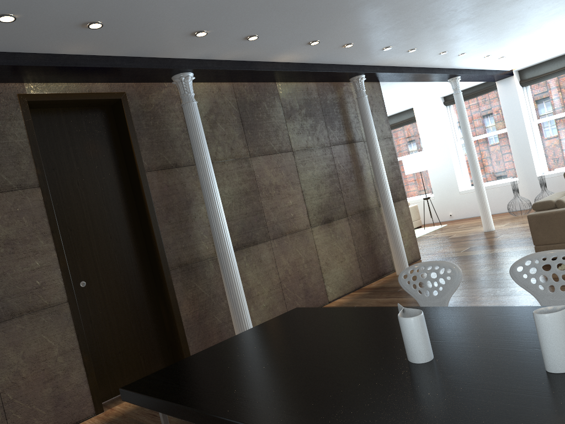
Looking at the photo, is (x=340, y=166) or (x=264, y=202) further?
(x=340, y=166)

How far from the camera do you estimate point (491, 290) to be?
5.09 m

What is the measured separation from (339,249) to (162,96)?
119 inches

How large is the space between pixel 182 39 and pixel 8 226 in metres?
2.14

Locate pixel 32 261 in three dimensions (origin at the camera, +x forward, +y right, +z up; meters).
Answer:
(4.02, -2.05, -0.41)

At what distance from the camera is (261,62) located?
551 centimetres

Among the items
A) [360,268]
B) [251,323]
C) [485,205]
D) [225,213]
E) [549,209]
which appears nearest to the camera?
[251,323]

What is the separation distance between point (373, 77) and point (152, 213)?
4.15 m

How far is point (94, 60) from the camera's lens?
13.7ft

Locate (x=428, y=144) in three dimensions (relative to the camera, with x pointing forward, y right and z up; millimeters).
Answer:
(12155, 3639, 1665)

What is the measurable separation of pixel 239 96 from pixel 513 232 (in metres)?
5.37

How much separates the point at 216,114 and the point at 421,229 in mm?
7499

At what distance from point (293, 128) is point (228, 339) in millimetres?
4071

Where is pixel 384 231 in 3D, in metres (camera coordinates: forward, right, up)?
(7.30, 1.53, -0.28)

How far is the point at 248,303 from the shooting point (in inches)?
214

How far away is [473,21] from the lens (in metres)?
5.96

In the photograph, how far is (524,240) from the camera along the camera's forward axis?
7.35 metres

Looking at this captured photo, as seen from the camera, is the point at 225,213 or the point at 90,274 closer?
the point at 90,274

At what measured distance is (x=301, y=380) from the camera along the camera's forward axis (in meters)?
1.82

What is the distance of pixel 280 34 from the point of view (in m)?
4.78

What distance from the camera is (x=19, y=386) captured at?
383 cm

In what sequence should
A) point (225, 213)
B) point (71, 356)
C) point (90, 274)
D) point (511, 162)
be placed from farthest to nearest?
point (511, 162), point (225, 213), point (90, 274), point (71, 356)
